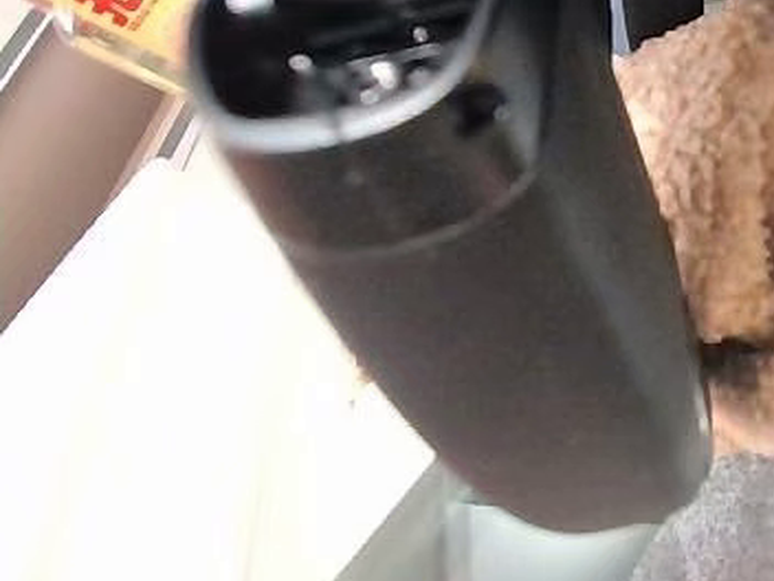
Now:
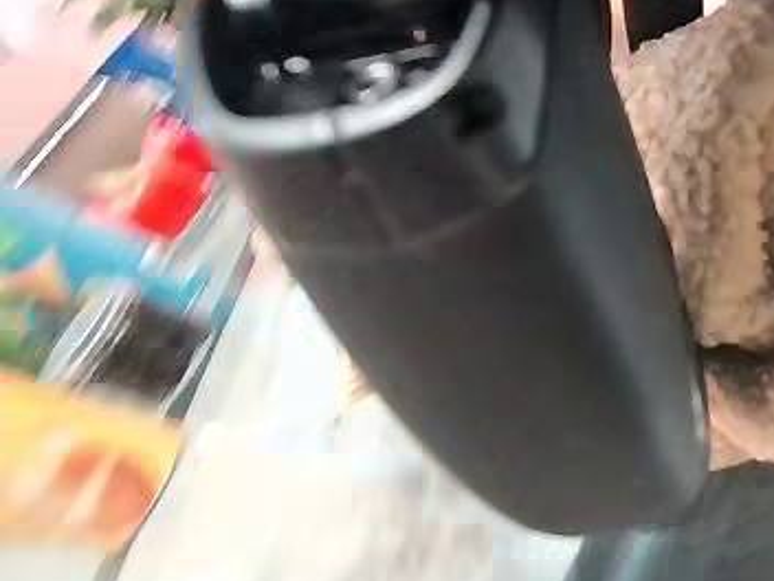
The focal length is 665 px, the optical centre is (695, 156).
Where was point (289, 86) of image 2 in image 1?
on the gripper
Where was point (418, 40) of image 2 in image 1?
on the gripper
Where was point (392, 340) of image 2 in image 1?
on the gripper
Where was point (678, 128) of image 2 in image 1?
moved
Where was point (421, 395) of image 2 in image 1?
on the gripper
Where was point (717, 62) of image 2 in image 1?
moved
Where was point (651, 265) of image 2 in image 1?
on the gripper
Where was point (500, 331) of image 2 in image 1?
on the gripper
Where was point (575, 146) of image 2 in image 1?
on the gripper
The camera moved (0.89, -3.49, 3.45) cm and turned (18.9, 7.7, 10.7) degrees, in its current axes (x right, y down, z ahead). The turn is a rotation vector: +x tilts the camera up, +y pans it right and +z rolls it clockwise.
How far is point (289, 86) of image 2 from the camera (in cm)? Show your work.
In image 1: it moves with the camera, so can't triangulate
Depth ≈ 5.6 cm
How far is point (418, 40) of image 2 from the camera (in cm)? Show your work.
In image 1: it moves with the camera, so can't triangulate
Depth ≈ 5.7 cm
